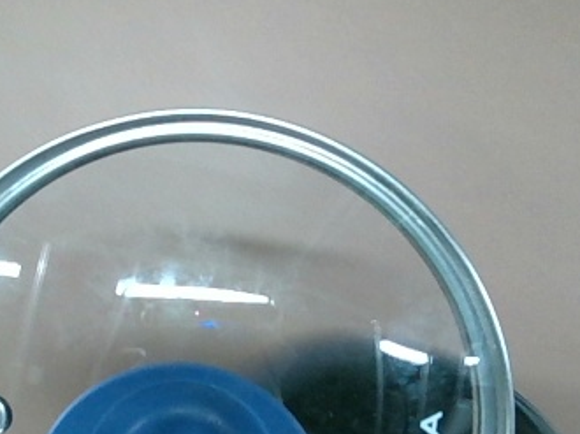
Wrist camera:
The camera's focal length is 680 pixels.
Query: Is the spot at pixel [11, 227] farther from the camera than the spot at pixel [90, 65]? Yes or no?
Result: no
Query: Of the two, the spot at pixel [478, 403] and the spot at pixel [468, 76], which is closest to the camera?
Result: spot at pixel [478, 403]
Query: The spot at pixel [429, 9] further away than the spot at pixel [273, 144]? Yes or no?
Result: yes
